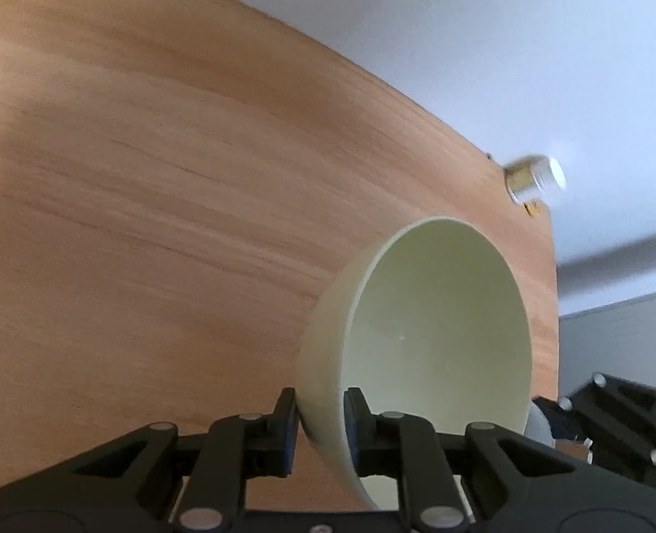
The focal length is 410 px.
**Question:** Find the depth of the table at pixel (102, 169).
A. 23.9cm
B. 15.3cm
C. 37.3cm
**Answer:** A.

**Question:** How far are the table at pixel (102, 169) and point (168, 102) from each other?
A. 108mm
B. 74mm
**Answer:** B.

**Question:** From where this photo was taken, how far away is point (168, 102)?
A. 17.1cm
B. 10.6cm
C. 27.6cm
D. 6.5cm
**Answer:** C.

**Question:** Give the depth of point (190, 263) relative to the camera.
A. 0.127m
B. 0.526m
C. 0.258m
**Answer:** C.

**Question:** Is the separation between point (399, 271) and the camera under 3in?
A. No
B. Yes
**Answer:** A.

